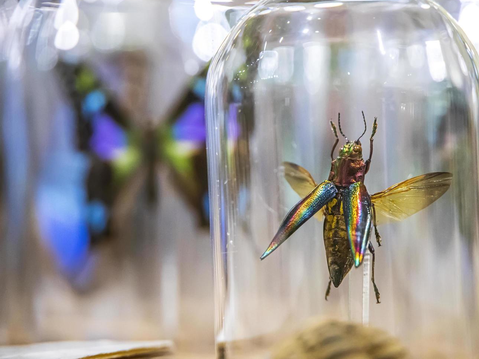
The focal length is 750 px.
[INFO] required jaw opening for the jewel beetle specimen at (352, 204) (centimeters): 5
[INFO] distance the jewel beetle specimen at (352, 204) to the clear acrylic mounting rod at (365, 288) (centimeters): 4
